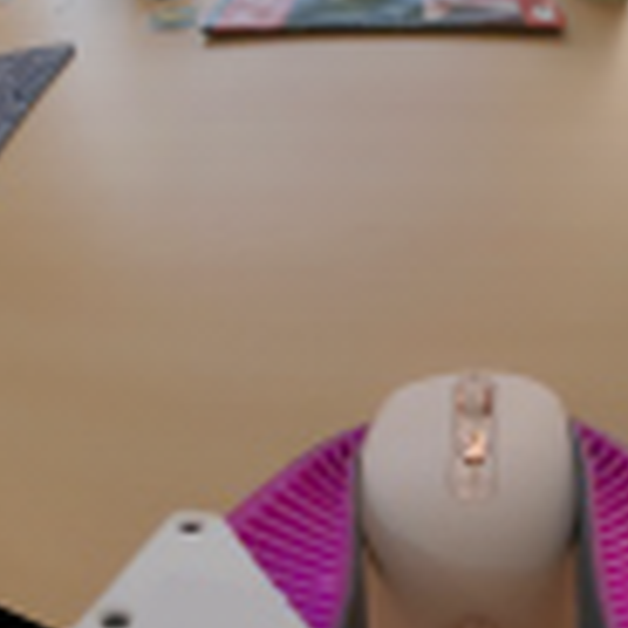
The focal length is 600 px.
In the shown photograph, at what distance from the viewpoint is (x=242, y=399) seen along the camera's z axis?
0.767ft

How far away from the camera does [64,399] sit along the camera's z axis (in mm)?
243

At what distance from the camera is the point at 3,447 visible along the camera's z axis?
23.0 centimetres

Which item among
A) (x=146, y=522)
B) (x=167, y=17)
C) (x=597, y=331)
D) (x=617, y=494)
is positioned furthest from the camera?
(x=167, y=17)

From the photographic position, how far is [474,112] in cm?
32.9

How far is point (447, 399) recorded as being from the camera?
13.6 centimetres

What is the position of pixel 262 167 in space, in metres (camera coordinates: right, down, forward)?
(-0.030, -0.078, 0.319)

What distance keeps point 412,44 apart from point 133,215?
0.752 ft

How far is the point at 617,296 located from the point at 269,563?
0.660 feet

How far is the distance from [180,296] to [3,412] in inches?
4.10

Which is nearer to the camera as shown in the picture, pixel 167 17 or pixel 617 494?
pixel 617 494

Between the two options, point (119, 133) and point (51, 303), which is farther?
point (119, 133)

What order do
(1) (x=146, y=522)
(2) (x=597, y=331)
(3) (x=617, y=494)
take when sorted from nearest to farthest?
(3) (x=617, y=494), (1) (x=146, y=522), (2) (x=597, y=331)

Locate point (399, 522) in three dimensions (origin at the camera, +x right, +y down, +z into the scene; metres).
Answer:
(0.015, 0.044, 0.118)

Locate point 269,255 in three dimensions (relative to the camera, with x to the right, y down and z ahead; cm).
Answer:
(-2.1, -2.6, 27.9)

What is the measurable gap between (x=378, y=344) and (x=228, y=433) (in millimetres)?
70

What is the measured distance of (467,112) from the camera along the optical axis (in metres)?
0.330

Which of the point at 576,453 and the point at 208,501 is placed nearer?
the point at 576,453

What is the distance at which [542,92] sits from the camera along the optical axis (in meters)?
0.335

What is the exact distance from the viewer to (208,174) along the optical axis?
32.0cm

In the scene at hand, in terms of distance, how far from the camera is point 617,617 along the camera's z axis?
2.94 inches

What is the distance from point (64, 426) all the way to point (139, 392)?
0.038 m
